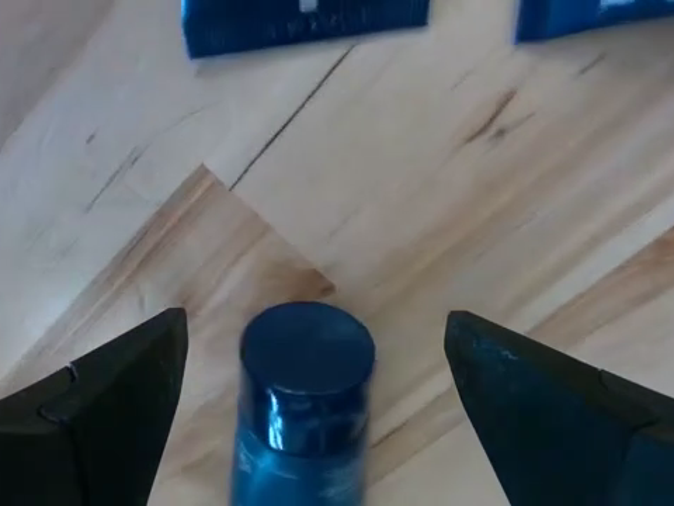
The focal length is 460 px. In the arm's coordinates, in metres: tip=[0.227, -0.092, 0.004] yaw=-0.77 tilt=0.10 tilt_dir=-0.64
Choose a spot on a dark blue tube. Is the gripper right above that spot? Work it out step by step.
Dark blue tube: pixel (306, 345)
Spot straight below the gripper: (315, 336)
Error right in the picture ≈ -0.006 m
Error up in the picture ≈ 0.009 m
Picture right, in the arm's axes = (cos(yaw), sin(yaw)) = (cos(-0.77), sin(-0.77)) = (0.718, -0.696)
Picture up, in the arm's axes = (-sin(yaw), cos(yaw)) = (0.696, 0.718)
Move = error right × picture right + error up × picture up = -0.006 × (0.718, -0.696) + 0.009 × (0.696, 0.718) = (0.002, 0.011) m
New position = tip + move = (0.227, -0.092) + (0.002, 0.011) = (0.229, -0.081) m
Length of the move = √(0.002² + 0.011²) = 0.011 m
Lined up (within 0.02 m)? 0.011 < 0.02, so yes
